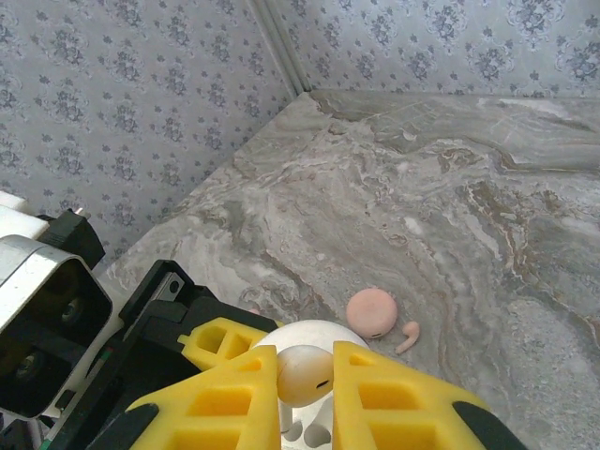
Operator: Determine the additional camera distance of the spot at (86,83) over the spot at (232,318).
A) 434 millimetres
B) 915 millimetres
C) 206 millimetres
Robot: A
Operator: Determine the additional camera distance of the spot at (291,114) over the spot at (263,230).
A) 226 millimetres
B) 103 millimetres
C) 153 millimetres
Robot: A
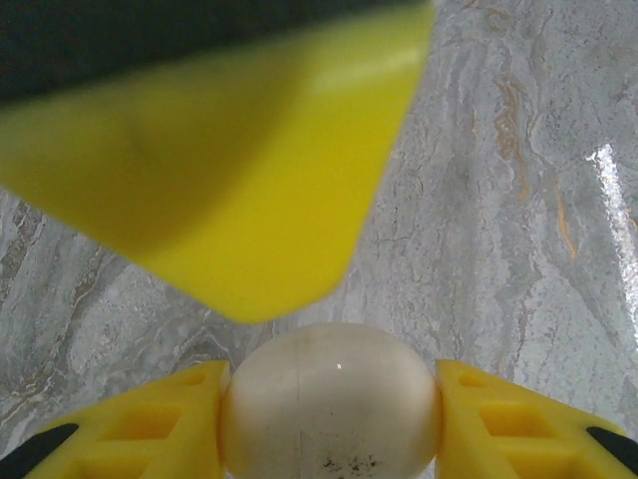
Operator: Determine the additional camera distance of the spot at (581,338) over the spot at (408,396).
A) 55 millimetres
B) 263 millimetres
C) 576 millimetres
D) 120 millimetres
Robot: D
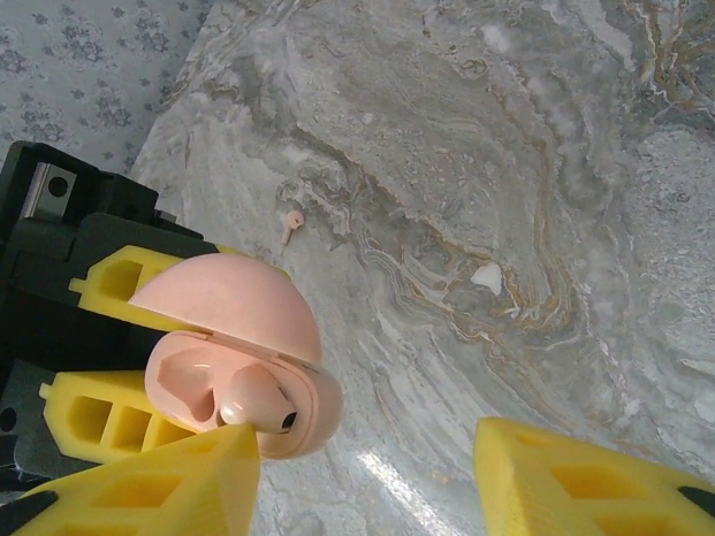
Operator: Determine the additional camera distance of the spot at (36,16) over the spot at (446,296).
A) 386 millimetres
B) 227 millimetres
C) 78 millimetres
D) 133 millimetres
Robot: B
